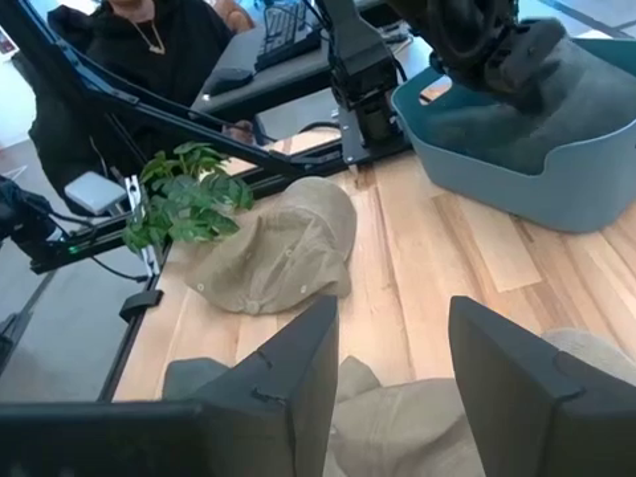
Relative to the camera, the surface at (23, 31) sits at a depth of 0.539 metres.
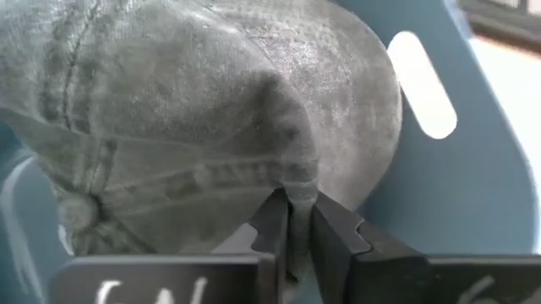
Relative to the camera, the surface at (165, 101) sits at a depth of 0.092 metres.
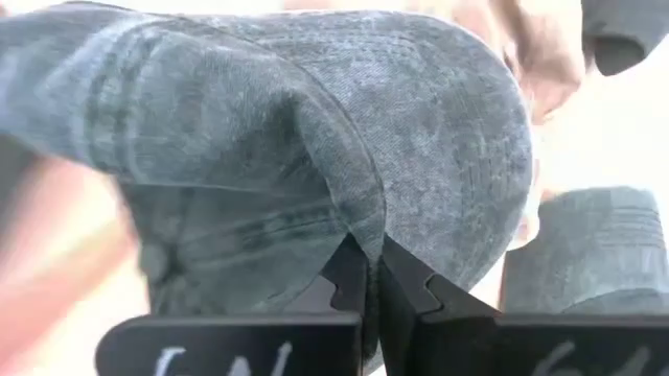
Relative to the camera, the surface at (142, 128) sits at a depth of 0.111 metres.
